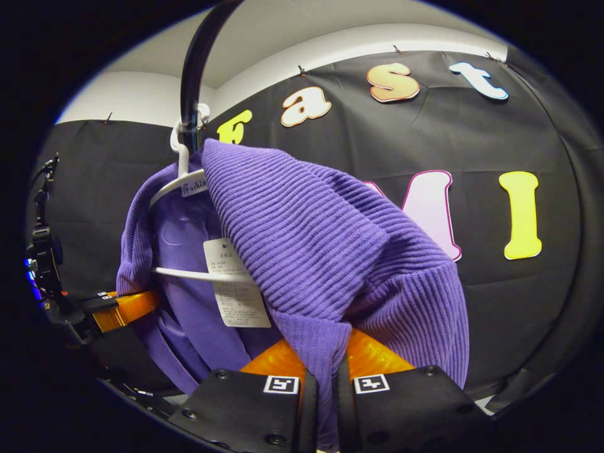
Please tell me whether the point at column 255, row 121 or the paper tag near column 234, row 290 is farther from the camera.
the point at column 255, row 121

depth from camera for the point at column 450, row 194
about 41.2 centimeters

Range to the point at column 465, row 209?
about 38.7 centimeters

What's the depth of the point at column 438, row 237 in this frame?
about 42.8 centimeters

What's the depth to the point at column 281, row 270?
about 9.3 centimeters

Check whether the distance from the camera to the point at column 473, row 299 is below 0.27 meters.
nope

